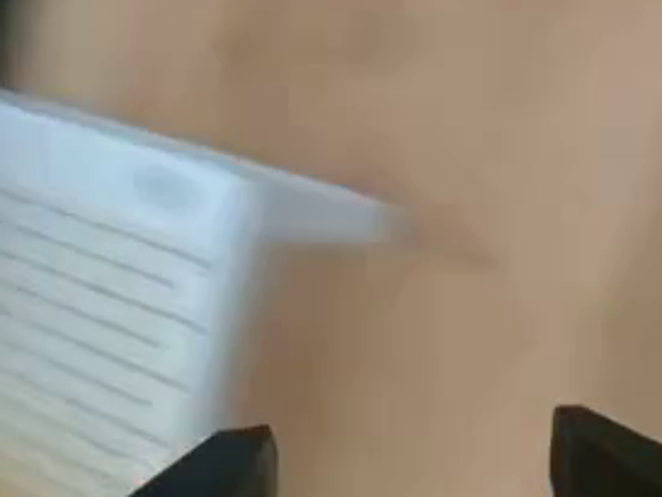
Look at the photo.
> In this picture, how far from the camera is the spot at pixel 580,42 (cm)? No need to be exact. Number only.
29
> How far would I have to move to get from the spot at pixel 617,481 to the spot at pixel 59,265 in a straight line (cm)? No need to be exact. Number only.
16
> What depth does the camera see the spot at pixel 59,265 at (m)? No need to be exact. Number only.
0.20
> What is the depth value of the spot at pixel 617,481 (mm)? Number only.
83
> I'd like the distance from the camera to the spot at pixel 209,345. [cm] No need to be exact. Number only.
19
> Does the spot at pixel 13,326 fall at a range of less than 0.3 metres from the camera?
yep
